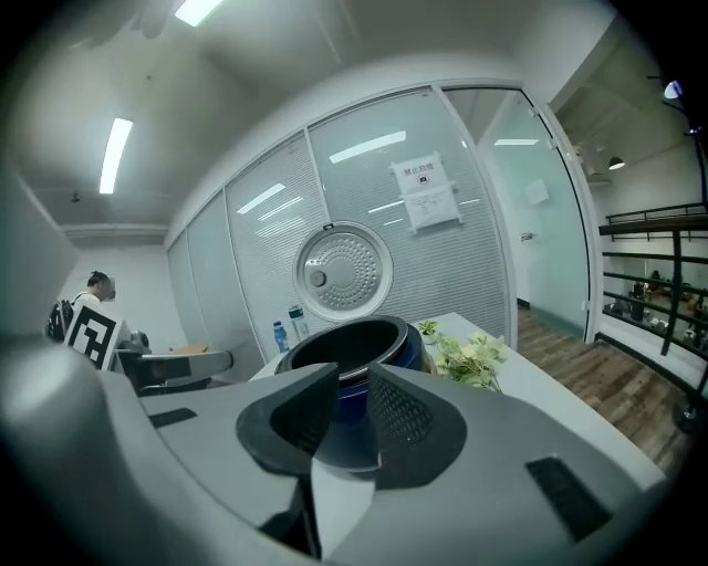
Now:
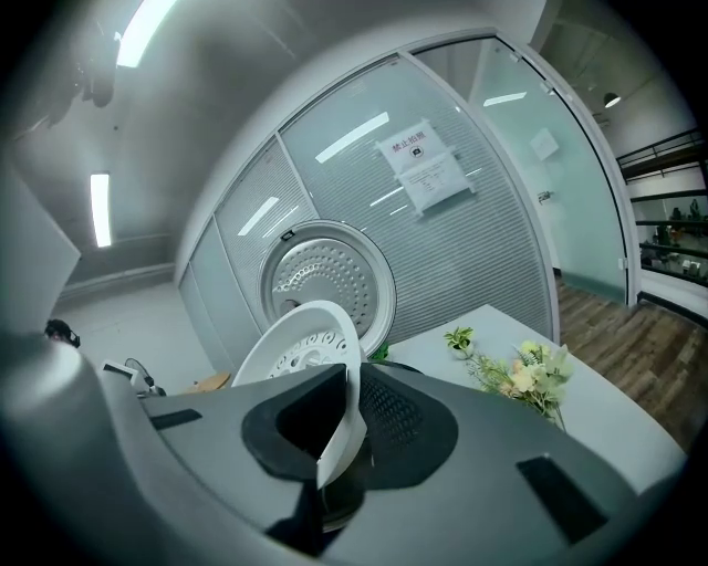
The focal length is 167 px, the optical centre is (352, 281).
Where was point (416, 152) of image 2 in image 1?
[423, 179]
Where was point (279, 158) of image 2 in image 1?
[302, 152]
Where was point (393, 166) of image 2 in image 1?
[401, 187]
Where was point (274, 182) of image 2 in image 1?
[291, 172]
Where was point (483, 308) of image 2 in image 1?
[451, 315]
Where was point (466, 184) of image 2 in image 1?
[456, 214]
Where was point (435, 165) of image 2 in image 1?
[435, 193]
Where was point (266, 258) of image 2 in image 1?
[308, 238]
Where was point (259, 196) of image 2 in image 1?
[270, 180]
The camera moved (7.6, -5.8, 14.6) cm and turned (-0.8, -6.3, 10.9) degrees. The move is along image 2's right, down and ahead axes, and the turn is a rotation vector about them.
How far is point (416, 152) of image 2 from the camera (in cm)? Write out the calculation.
Same point in image 1: (423, 179)
Lens distortion: too large to triangulate
Depth by eye ≈ 73.5 cm
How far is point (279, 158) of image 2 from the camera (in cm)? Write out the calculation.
Same point in image 1: (302, 152)
Lens distortion: too large to triangulate
Depth by eye ≈ 104.3 cm
